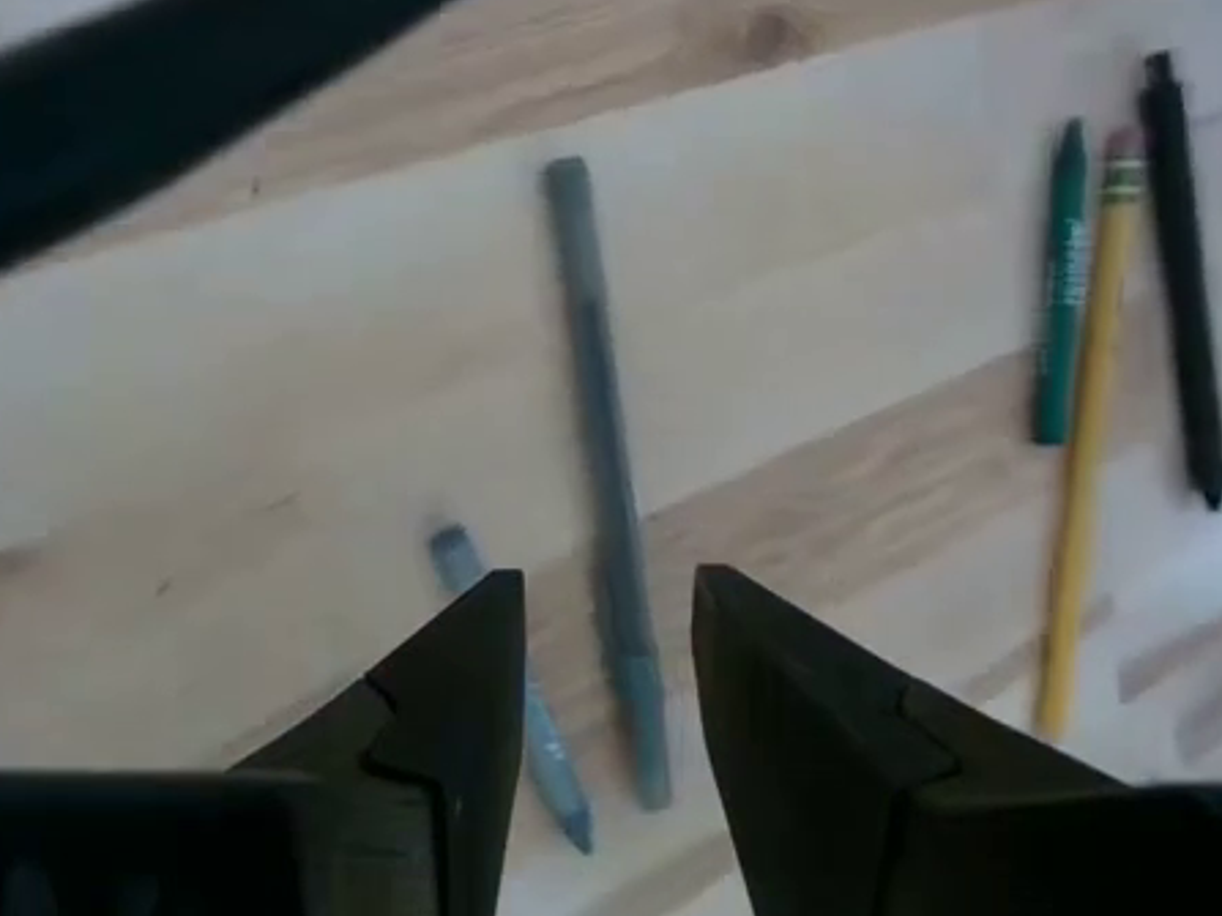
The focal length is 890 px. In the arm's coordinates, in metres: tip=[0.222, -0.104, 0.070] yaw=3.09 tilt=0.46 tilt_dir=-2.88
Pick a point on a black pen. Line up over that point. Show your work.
Black pen: pixel (1185, 269)
Going straight down, the gripper lands at: (414, 476)
Error right in the image ~ 0.231 m
Error up in the image ~ 0.042 m
Image right, in the arm's axes = (cos(yaw), sin(yaw)) = (cos(3.09), sin(3.09)) = (-0.999, 0.052)
Image up, in the arm's axes = (-sin(yaw), cos(yaw)) = (-0.052, -0.999)
Move = error right * image right + error up * image up = 0.231 * (-0.999, 0.052) + 0.042 * (-0.052, -0.999) = (-0.233, -0.030) m
Target = tip + move = (0.222, -0.104) + (-0.233, -0.030) = (-0.011, -0.134) m
Length of the move = sqrt((-0.233)**2 + (-0.030)**2) = 0.235 m
Lined up already (within 0.02 m)? 0.235 >= 0.02, so no
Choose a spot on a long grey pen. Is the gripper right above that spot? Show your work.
Long grey pen: pixel (600, 449)
Going straight down, the gripper lands at: (414, 476)
Error right in the image ~ 0.042 m
Error up in the image ~ 0.002 m
Image right, in the arm's axes = (cos(yaw), sin(yaw)) = (cos(3.09), sin(3.09)) = (-0.999, 0.052)
Image up, in the arm's axes = (-sin(yaw), cos(yaw)) = (-0.052, -0.999)
Move = error right * image right + error up * image up = 0.042 * (-0.999, 0.052) + 0.002 * (-0.052, -0.999) = (-0.042, 0.000) m
Target = tip + move = (0.222, -0.104) + (-0.042, 0.000) = (0.180, -0.104) m
Length of the move = sqrt((-0.042)**2 + 0.000**2) = 0.042 m
Lined up (within 0.02 m)? 0.042 >= 0.02, so no
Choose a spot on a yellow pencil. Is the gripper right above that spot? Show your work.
Yellow pencil: pixel (1083, 449)
Going straight down, the gripper lands at: (414, 476)
Error right in the image ~ 0.201 m
Error up in the image ~ -0.010 m, after correcting for the viewing angle (in raw pixels, the point is above the landing spot)
Image right, in the arm's axes = (cos(yaw), sin(yaw)) = (cos(3.09), sin(3.09)) = (-0.999, 0.052)
Image up, in the arm's axes = (-sin(yaw), cos(yaw)) = (-0.052, -0.999)
Move = error right * image right + error up * image up = 0.201 * (-0.999, 0.052) + (-0.010) * (-0.052, -0.999) = (-0.200, 0.020) m
Target = tip + move = (0.222, -0.104) + (-0.200, 0.020) = (0.022, -0.084) m
Length of the move = sqrt((-0.200)**2 + 0.020**2) = 0.201 m
Lined up (within 0.02 m)? 0.201 >= 0.02, so no
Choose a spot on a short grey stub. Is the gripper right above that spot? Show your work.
Short grey stub: pixel (559, 788)
Going straight down, the gripper lands at: (414, 476)
Error right in the image ~ 0.031 m
Error up in the image ~ -0.076 m
Image right, in the arm's axes = (cos(yaw), sin(yaw)) = (cos(3.09), sin(3.09)) = (-0.999, 0.052)
Image up, in the arm's axes = (-sin(yaw), cos(yaw)) = (-0.052, -0.999)
Move = error right * image right + error up * image up = 0.031 * (-0.999, 0.052) + (-0.076) * (-0.052, -0.999) = (-0.027, 0.078) m
Target = tip + move = (0.222, -0.104) + (-0.027, 0.078) = (0.195, -0.026) m
Length of the move = sqrt((-0.027)**2 + 0.078**2) = 0.083 m
Lined up (within 0.02 m)? 0.083 >= 0.02, so no
